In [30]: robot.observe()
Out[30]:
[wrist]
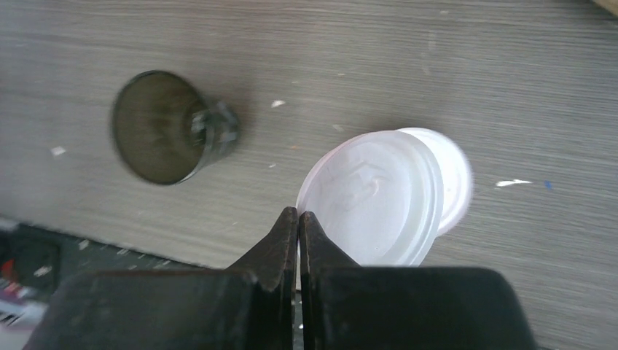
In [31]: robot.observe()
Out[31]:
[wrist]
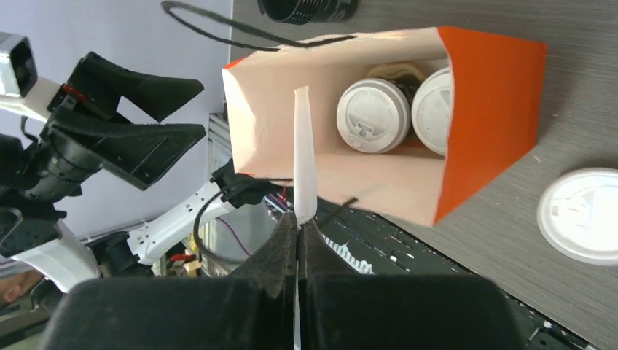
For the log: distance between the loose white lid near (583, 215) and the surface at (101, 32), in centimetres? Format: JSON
{"value_cm": 81.1}
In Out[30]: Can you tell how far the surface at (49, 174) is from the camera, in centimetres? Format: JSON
{"value_cm": 38.3}
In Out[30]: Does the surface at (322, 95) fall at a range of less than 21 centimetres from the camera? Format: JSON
{"value": false}
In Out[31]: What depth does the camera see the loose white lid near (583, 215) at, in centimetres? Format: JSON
{"value_cm": 30.6}
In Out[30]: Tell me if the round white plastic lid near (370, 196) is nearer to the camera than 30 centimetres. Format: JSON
{"value": true}
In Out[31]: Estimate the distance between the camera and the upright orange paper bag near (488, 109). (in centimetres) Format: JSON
{"value_cm": 21.4}
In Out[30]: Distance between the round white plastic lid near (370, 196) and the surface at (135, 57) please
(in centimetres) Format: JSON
{"value_cm": 31.2}
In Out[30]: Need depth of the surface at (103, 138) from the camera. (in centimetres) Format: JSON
{"value_cm": 36.1}
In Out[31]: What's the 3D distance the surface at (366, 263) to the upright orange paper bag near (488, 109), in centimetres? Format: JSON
{"value_cm": 41.7}
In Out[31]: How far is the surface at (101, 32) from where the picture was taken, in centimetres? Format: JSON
{"value_cm": 61.6}
